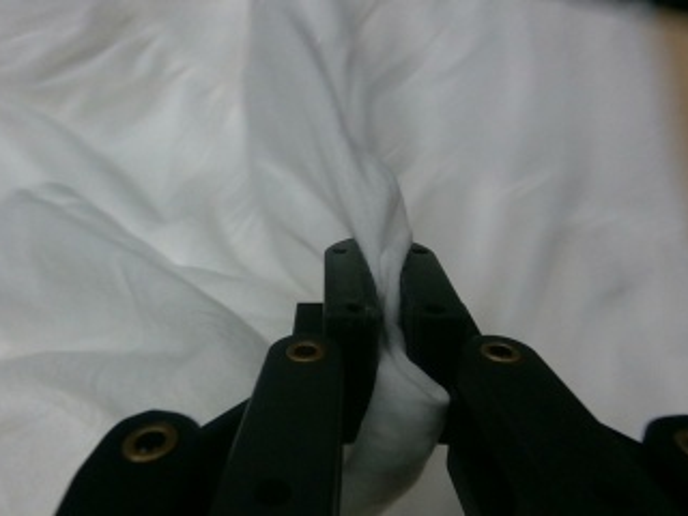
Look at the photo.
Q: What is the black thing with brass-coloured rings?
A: It is a robotic gripper.
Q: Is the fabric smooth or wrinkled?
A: The fabric is wrinkled and bunched up.
Q: What is the depth value of the spot at pixel (467, 170)? Roughly is fine.
A: 29 cm
Q: Estimate the camera's range to the spot at pixel (650, 306). Roughly is fine.
A: 23 cm
Q: Need the closer of the spot at pixel (185, 420) and the spot at pixel (140, 162) to the camera.
A: the spot at pixel (185, 420)
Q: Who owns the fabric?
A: Can't tell from the photo.
Q: the depth at the spot at pixel (7, 284)? Roughly is fine.
A: 22 cm
